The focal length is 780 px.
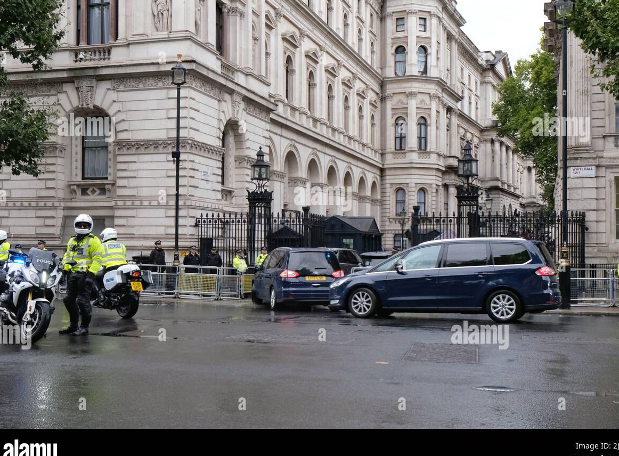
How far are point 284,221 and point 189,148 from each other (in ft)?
17.0

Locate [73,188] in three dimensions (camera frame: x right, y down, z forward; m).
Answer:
(-9.31, -1.54, 31.00)

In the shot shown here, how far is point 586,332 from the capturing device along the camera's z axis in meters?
14.0

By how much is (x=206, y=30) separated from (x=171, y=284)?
11594 millimetres

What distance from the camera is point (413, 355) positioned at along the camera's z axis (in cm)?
1066

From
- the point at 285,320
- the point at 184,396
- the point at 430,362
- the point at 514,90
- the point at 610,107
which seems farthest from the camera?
the point at 514,90

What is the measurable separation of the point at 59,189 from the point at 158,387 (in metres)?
24.3

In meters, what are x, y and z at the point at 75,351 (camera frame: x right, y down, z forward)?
(-3.21, 1.70, 10.80)

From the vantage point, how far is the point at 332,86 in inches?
2038

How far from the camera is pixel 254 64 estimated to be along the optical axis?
3590cm

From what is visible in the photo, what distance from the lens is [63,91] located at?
30.7 m

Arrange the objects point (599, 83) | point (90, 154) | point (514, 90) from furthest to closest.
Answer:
point (514, 90) → point (90, 154) → point (599, 83)

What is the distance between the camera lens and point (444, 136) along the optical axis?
68.7 metres

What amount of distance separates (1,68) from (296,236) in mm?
10598

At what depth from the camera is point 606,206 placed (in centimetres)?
2605

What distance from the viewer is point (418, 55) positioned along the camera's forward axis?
214 ft

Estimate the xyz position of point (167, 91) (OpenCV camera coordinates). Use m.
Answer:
(-5.28, -5.09, 29.18)

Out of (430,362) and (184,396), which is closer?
(184,396)

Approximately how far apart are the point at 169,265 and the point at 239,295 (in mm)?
3130

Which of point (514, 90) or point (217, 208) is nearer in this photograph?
point (217, 208)

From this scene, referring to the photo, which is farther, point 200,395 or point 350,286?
point 350,286

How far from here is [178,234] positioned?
28134 mm
